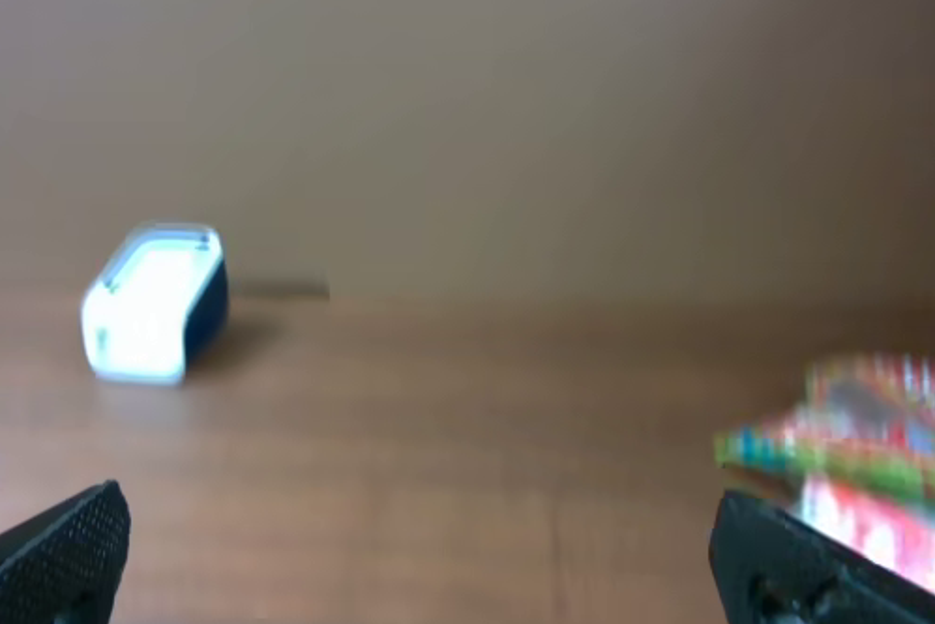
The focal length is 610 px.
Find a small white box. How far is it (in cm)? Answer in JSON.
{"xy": [156, 298], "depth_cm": 49.9}
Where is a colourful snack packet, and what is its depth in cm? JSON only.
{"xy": [851, 518], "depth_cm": 29.1}
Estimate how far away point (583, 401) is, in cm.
46.9
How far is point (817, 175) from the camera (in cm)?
58.2
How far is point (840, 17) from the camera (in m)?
0.525
